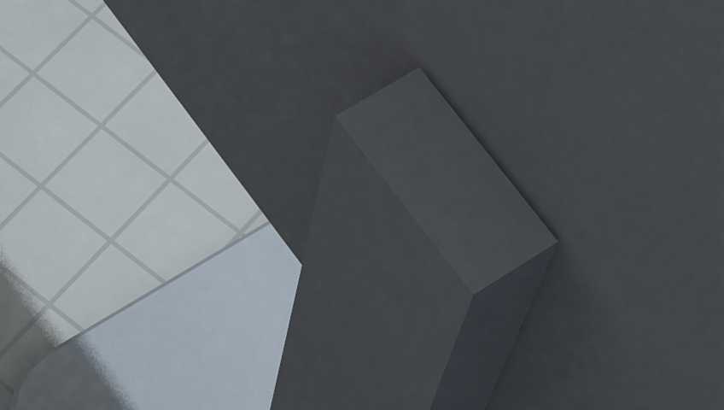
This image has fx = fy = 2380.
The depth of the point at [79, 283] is 84.0 centimeters.
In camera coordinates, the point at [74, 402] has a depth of 81.0 centimeters.
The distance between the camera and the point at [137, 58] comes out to 88.3 centimeters.
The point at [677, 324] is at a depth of 52.7 centimeters.
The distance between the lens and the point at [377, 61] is 59.4 centimeters.
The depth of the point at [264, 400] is 81.8 centimeters.
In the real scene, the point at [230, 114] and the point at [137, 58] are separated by 18.4 centimeters, point to point.
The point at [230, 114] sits 70.7 centimeters from the camera.
